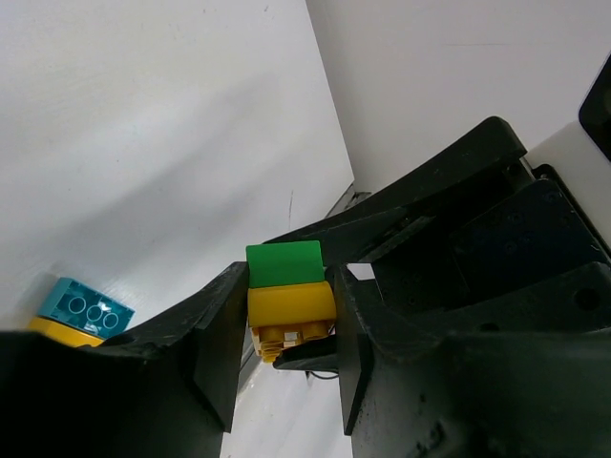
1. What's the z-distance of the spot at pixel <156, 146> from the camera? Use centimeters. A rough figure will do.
37 cm
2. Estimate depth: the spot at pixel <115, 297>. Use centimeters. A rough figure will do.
34 cm
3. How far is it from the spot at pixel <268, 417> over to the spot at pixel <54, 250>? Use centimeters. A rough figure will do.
36 cm
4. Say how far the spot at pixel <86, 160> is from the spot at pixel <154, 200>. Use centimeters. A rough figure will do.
7 cm
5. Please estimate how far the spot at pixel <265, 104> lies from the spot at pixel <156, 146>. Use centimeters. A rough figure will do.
20 cm
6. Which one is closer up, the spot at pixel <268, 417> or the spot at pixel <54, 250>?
The spot at pixel <54, 250>
